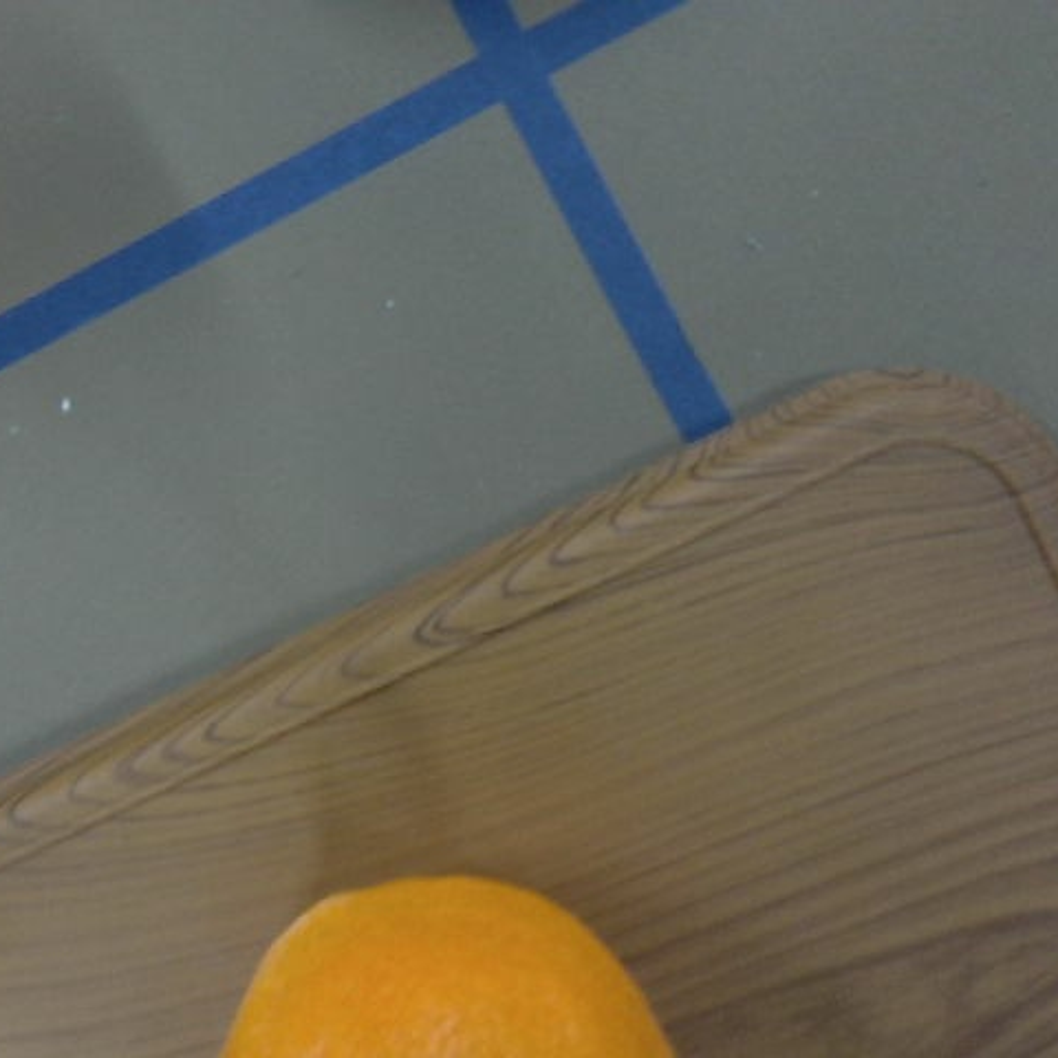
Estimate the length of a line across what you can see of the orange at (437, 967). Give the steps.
True span ≈ 5.3 cm
Edge pixels: (261, 967), (620, 967)
Apparent span = 620 - 261 = 359 px
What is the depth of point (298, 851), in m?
0.18
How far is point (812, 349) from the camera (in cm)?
19.4
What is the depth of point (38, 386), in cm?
20.2
